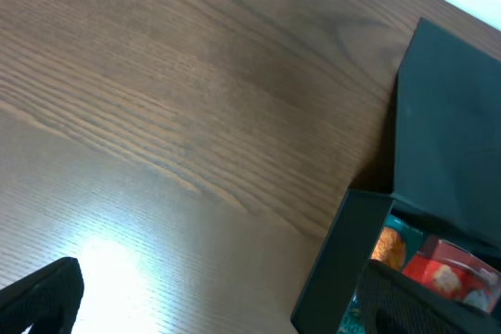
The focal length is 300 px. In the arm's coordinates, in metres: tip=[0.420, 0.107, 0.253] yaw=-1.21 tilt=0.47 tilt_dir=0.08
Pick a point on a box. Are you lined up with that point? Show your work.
Box: pixel (449, 196)
Where the gripper would land: (184, 195)
Error right in the picture ≈ 0.281 m
Error up in the picture ≈ 0.005 m
Picture right, in the arm's axes = (cos(yaw), sin(yaw)) = (cos(-1.21), sin(-1.21)) = (0.353, -0.936)
Picture up, in the arm's axes = (-sin(yaw), cos(yaw)) = (0.936, 0.353)
Move = error right * picture right + error up * picture up = 0.281 * (0.353, -0.936) + 0.005 * (0.936, 0.353) = (0.104, -0.261) m
Goal = tip + move = (0.420, 0.107) + (0.104, -0.261) = (0.524, -0.154) m
Length of the move = sqrt(0.104^2 + (-0.261)^2) = 0.281 m
Lined up (within 0.02 m)? 0.281 >= 0.02, so no
